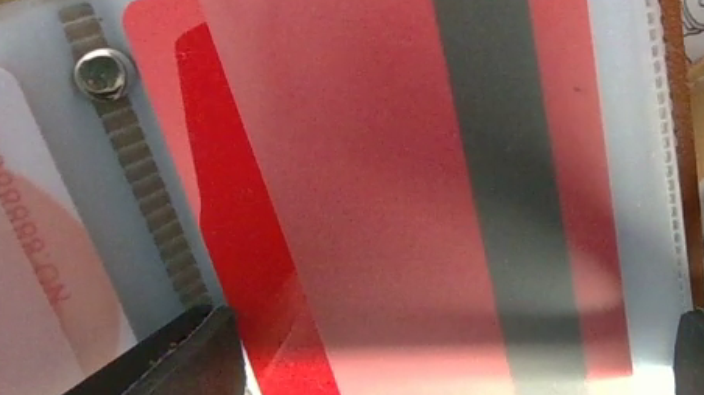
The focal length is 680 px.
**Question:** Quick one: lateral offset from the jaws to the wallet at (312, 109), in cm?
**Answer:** left: 1.9

